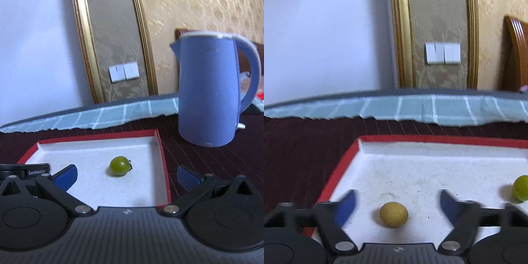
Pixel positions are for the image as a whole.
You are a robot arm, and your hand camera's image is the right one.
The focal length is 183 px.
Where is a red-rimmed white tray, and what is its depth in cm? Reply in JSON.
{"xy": [448, 140], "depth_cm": 27.1}
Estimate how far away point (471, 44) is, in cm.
70.5
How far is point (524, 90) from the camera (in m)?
0.743
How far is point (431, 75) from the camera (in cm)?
77.3
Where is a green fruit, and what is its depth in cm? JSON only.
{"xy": [523, 188], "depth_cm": 18.2}
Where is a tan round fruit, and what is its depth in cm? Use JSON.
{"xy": [393, 214], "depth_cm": 18.1}
